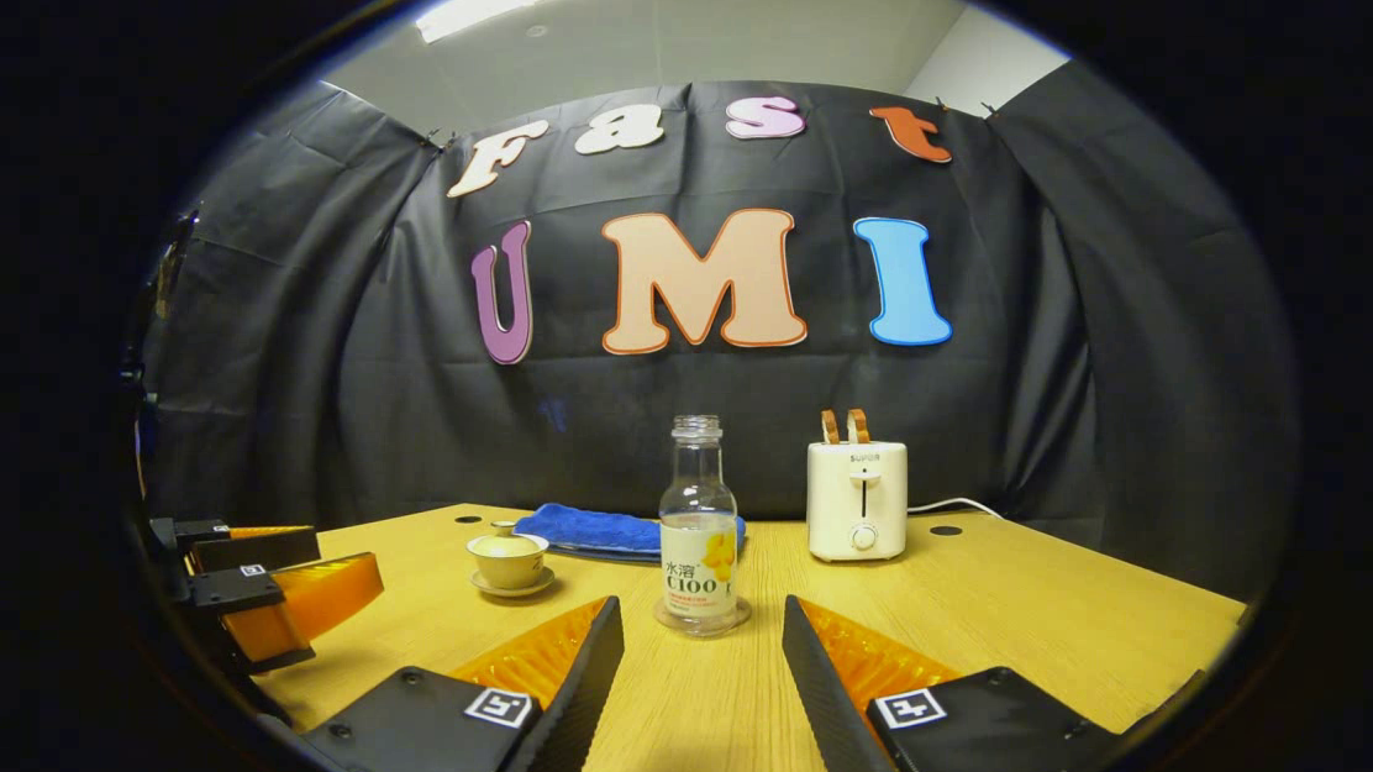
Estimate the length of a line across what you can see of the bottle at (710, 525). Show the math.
True size ≈ 6.9 cm
Opposite edges: (659, 525), (740, 525)
Size in pixels = 740 - 659 = 81 px
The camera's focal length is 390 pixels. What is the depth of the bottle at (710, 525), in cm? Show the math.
Depth = focal length * true size / size in pixels = 390 * 6.9 / 81 = 33.2 cm
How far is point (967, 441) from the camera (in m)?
0.675
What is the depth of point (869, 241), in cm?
69.2
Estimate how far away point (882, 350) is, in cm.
69.6
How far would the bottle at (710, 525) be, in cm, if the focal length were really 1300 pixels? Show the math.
Depth = focal length * true size / size in pixels = 1300 * 6.9 / 81 = 110.7 cm
